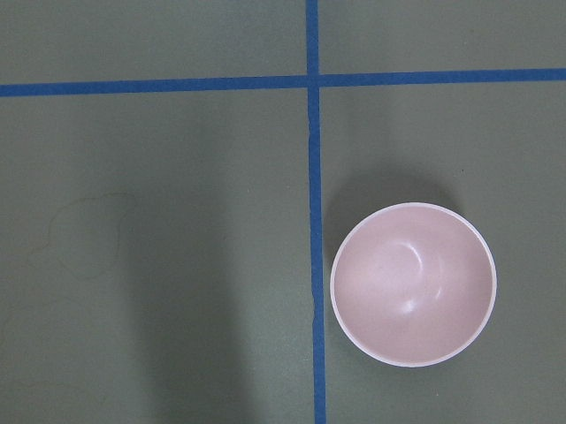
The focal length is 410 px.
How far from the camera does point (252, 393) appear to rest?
360 mm

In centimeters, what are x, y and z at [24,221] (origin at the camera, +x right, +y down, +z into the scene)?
(-22.3, 0.9, 35.1)

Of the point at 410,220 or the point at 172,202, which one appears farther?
the point at 172,202

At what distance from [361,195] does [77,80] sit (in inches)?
10.21

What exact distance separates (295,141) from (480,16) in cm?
18.7

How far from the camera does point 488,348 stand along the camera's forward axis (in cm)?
35.8

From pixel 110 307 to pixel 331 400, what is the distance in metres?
0.21

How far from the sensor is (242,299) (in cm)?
35.5

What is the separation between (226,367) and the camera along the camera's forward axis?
359 mm

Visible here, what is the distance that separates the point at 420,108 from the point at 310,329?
21.2 cm

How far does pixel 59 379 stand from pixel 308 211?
265 mm

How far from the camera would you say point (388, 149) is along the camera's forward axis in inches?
13.70

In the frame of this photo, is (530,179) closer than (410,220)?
No

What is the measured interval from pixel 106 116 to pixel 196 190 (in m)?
0.10

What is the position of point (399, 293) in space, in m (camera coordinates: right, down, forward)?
(0.098, 0.070, 0.345)

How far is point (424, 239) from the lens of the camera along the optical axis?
0.33 meters

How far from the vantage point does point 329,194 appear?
35.1cm

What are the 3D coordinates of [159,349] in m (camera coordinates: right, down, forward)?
(-0.108, 0.122, 0.358)

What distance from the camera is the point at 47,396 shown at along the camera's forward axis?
1.181 feet

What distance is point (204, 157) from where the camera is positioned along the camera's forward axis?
1.141ft
